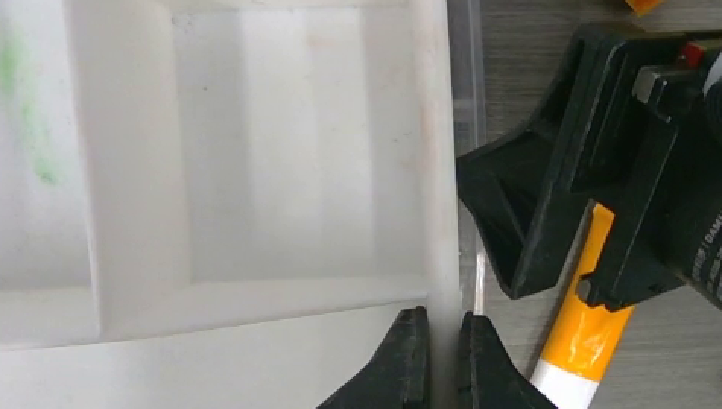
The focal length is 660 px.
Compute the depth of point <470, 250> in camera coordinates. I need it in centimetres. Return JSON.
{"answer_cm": 34.0}

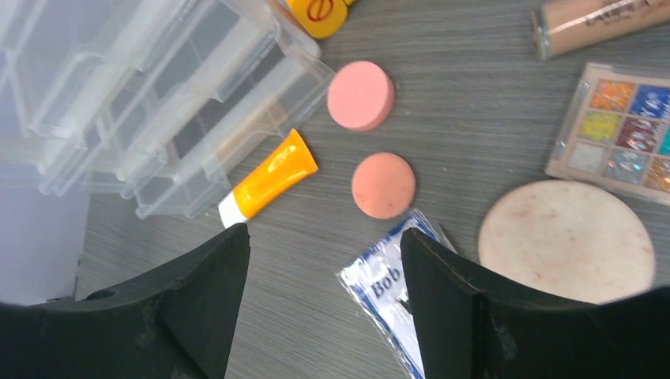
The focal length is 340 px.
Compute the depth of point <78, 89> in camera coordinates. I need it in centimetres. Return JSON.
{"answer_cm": 22.2}

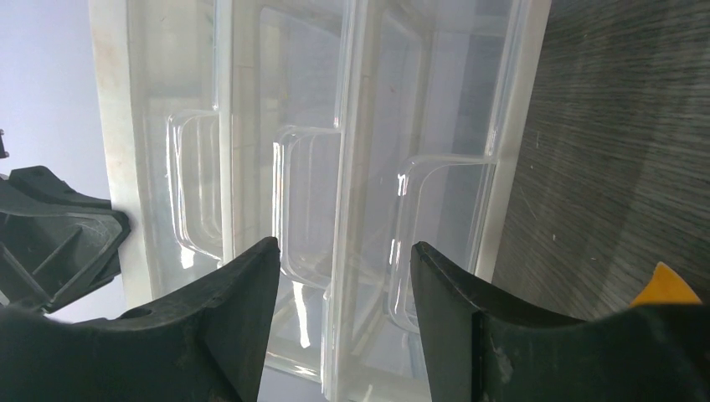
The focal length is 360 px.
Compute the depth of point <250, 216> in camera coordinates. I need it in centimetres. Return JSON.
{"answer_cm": 19.9}

